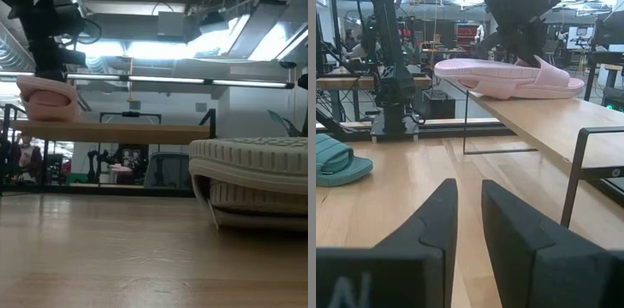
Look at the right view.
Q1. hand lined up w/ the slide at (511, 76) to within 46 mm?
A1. no

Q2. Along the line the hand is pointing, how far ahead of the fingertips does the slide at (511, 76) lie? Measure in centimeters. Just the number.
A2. 41.2

